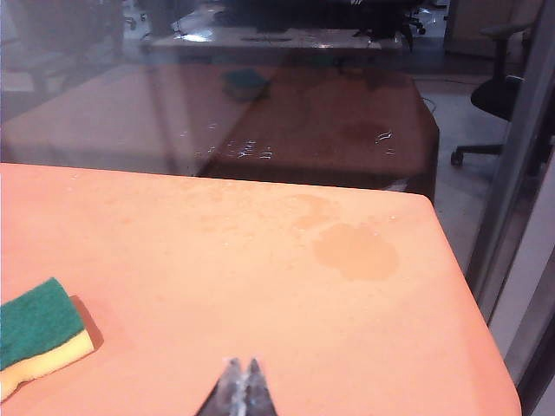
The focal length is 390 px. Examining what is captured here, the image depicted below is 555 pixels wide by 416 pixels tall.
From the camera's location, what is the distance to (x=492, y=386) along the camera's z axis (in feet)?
0.91

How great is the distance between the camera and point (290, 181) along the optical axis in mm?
555

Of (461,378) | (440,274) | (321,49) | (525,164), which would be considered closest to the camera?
(461,378)

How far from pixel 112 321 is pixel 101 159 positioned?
0.34 meters

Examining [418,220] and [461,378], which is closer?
[461,378]

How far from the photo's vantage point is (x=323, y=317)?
1.062 feet

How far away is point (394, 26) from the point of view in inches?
39.86

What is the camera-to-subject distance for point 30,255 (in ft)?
1.31

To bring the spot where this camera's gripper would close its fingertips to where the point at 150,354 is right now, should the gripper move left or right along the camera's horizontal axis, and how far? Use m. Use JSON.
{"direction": "left", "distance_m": 0.091}

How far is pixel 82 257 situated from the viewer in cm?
39.5

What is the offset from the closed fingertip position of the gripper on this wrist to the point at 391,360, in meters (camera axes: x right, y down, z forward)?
(0.089, 0.076, 0.194)

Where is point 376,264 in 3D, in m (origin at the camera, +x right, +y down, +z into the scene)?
(0.090, 0.055, 0.375)

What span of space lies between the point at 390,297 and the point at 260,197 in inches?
8.02

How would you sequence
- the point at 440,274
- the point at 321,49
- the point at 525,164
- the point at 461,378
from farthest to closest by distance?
the point at 321,49 > the point at 525,164 > the point at 440,274 > the point at 461,378

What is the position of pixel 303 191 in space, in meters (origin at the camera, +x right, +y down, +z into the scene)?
(0.025, -0.018, 0.485)

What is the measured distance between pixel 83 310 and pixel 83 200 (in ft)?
0.62

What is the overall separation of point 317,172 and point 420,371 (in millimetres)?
315

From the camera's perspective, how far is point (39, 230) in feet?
1.42

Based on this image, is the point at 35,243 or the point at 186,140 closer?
the point at 35,243

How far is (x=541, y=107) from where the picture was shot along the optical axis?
1.505 feet

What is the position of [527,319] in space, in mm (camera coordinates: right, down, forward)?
(314, 144, 506)

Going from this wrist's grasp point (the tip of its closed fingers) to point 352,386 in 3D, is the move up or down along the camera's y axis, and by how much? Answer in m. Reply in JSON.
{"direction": "down", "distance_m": 0.087}

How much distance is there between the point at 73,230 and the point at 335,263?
286 mm

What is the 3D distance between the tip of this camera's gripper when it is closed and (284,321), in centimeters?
23.4

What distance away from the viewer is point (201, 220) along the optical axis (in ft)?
1.45

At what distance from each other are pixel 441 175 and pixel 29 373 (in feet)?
6.38

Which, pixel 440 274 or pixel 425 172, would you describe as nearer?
pixel 440 274
